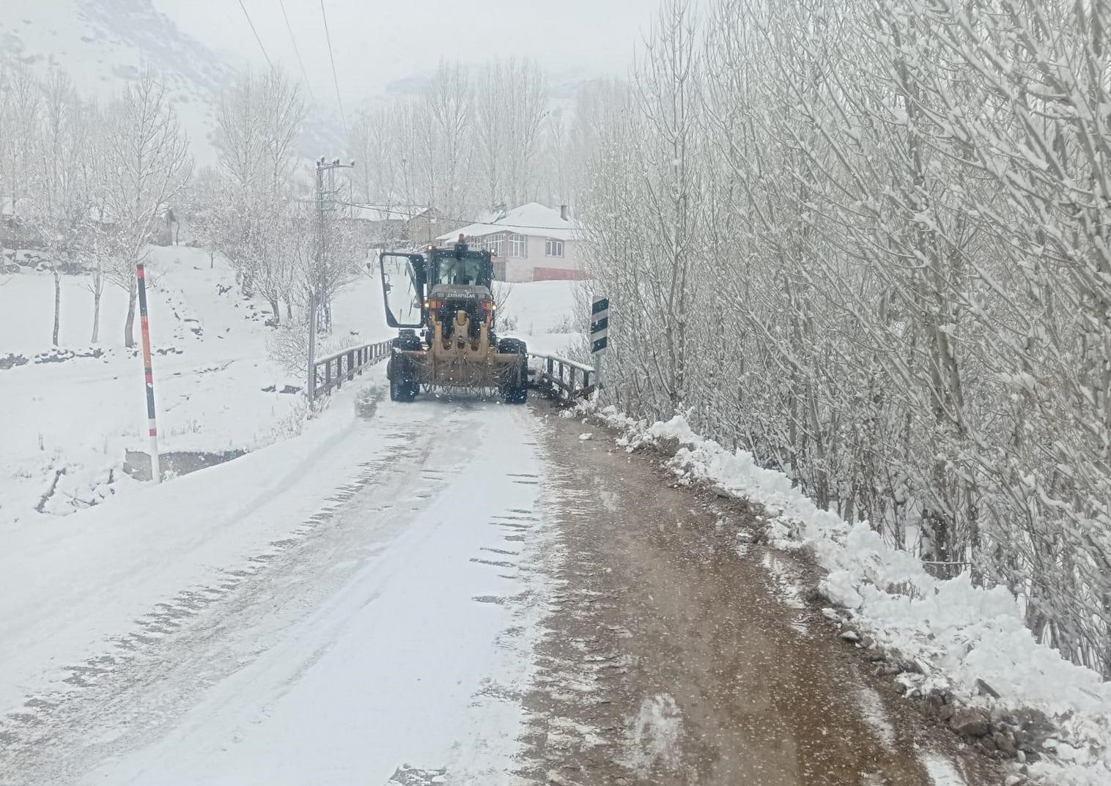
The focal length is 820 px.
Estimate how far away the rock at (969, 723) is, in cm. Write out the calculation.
Opposite edges: (949, 723), (988, 723)
Physical size ≈ 17.3 cm
Apparent size = 988 - 949 = 39 px
Depth = focal length × physical size / apparent size = 820 × 17.3 / 39 = 363.7 cm
